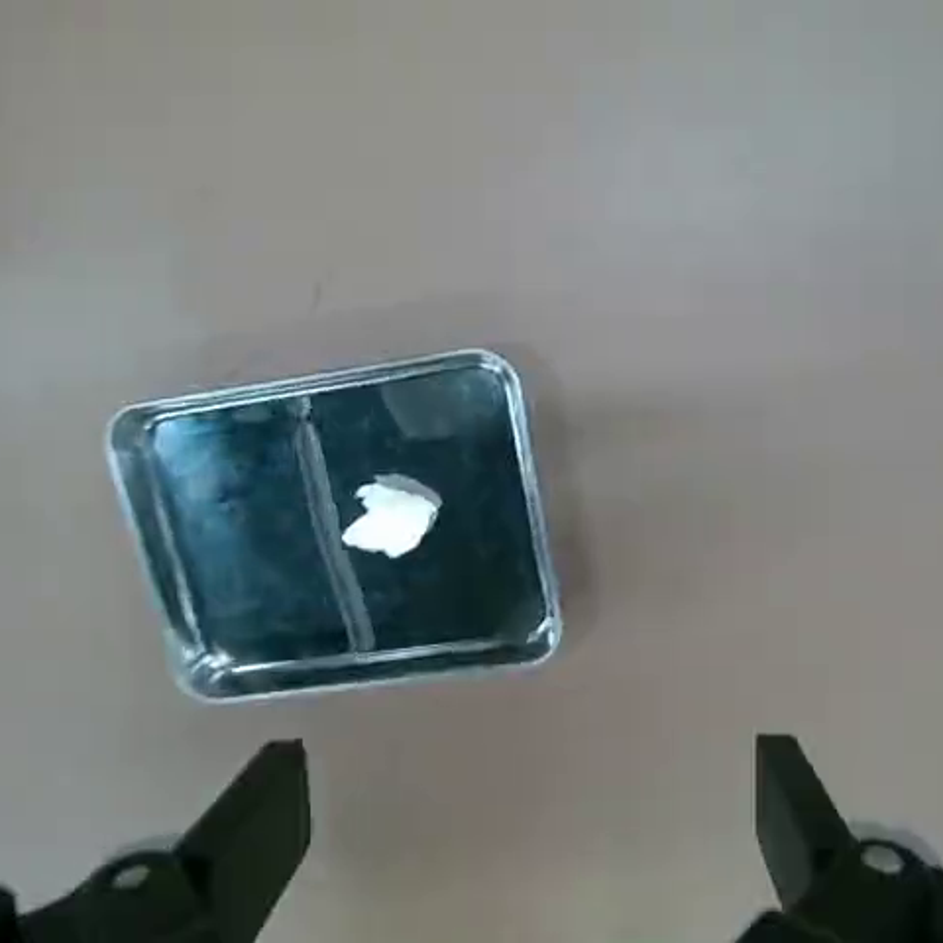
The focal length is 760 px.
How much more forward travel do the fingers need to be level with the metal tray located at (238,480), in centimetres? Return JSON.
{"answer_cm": 33.4}
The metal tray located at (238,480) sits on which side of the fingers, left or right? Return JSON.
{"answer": "left"}
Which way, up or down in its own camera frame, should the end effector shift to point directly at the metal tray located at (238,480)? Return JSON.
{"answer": "up"}
